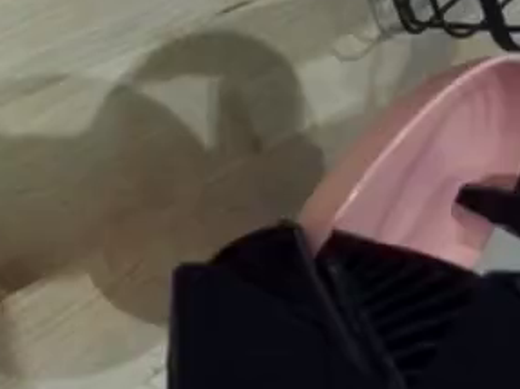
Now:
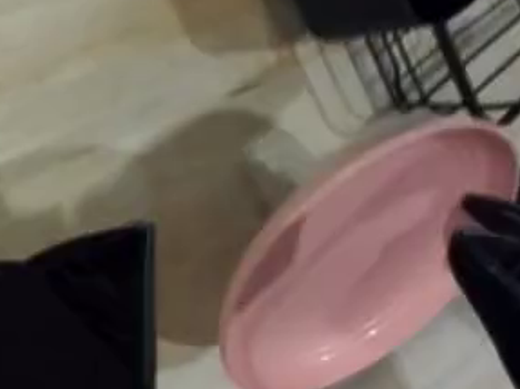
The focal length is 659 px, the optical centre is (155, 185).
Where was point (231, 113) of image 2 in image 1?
[223, 36]
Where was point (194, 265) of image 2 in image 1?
[177, 211]
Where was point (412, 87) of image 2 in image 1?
[425, 4]
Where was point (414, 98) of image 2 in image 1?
[425, 17]
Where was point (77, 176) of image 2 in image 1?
[40, 114]
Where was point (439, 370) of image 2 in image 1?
hidden
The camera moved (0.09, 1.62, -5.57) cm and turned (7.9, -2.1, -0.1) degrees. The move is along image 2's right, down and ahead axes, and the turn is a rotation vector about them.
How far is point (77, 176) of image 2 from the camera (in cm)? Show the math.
Same point in image 1: (40, 114)
Lens distortion: small
Corrected for the turn = (40, 114) rotated by (-7.9, 2.1, 0.1) degrees = (65, 205)
Disparity in y = 205 - 176 = 29 px
Pixels from centre = 205 - 185 = 20 px
Depth = (focal length · move down - pixels from centre · move ahead) / disparity = (659 · 1.62 - 20 · (-5.57)) / 29 = (1067.58 - (-111.4)) / 29 = 1178.98 / 29 = 40.7 cm
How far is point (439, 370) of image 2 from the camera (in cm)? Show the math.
Same point in image 1: hidden, so can't triangulate
Depth ≈ 55.5 cm
